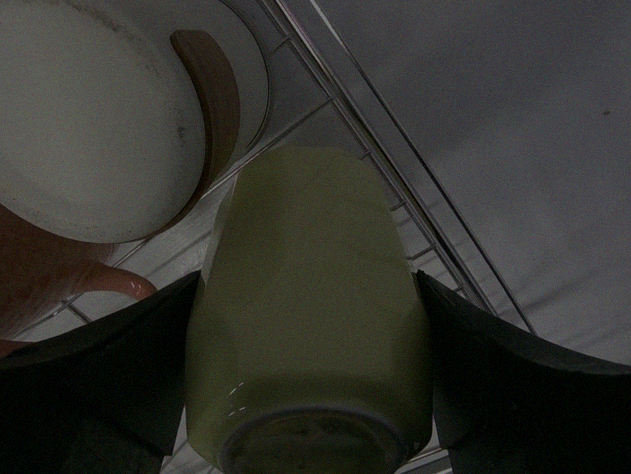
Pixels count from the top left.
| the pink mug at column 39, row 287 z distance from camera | 145 mm |
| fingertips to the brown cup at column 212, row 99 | 77 mm |
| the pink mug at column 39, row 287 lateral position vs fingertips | 102 mm to the left |
